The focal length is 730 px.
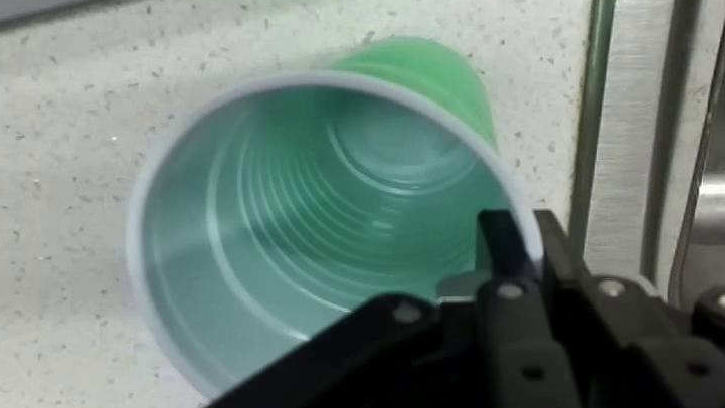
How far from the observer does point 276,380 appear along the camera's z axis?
0.342ft

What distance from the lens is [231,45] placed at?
258 mm

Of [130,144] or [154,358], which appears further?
[154,358]

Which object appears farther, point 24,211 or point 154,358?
point 154,358

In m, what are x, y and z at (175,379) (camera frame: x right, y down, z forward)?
(-0.084, 0.079, 0.336)

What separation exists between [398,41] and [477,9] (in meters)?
0.029

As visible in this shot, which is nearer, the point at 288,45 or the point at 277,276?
the point at 277,276

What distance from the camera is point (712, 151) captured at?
403mm

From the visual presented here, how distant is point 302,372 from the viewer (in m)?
0.106

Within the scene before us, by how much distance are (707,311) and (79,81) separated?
0.737 feet

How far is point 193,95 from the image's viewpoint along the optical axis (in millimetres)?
268

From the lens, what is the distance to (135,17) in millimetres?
254

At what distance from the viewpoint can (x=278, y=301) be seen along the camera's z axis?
203 millimetres

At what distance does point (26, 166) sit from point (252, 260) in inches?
5.12

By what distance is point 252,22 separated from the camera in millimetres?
254

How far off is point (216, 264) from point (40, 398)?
19.9cm

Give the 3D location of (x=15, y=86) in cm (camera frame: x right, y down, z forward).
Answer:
(-12.5, -4.2, 26.7)

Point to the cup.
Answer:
[329, 218]
